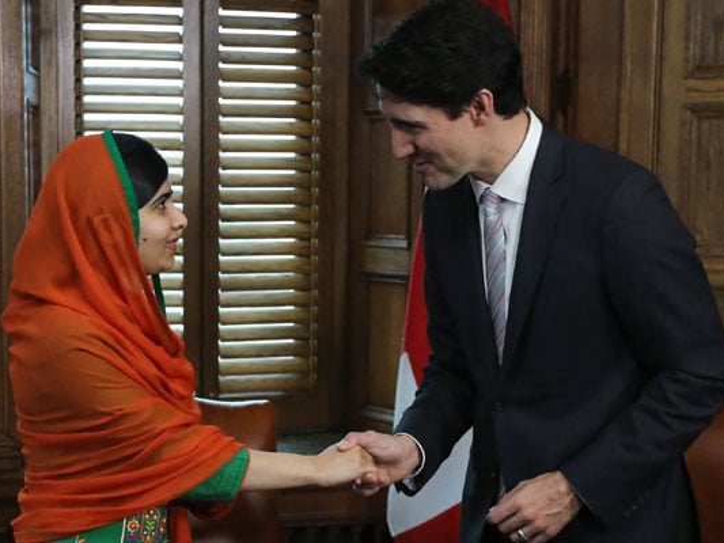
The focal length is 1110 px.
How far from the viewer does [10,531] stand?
121 inches

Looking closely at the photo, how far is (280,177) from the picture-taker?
139 inches

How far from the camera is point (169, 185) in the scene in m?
1.98

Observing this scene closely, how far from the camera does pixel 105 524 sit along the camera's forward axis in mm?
1841

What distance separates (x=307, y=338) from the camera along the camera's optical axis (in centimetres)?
361

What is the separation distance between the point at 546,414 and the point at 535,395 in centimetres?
3

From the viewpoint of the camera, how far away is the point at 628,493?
5.11 ft

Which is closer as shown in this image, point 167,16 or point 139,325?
point 139,325

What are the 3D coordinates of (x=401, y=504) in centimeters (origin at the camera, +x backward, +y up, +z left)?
(-290, -61, -10)

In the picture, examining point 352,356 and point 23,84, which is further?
point 352,356

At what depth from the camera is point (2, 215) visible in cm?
301

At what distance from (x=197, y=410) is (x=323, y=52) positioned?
1.77 metres

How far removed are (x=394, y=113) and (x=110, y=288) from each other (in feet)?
1.87

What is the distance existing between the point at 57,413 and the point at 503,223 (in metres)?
0.78

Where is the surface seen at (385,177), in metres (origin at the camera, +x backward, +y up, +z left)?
(-3.46, 0.29, -0.07)

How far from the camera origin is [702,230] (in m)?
2.95

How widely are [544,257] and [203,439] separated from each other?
0.66 m

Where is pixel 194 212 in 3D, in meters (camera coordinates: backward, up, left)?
(-3.45, 0.18, 0.52)

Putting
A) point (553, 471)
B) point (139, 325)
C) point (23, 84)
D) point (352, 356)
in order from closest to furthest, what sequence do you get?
point (553, 471)
point (139, 325)
point (23, 84)
point (352, 356)

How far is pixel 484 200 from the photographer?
1709 mm

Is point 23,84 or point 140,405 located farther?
point 23,84

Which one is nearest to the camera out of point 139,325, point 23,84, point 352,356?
point 139,325

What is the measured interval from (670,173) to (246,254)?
133 centimetres
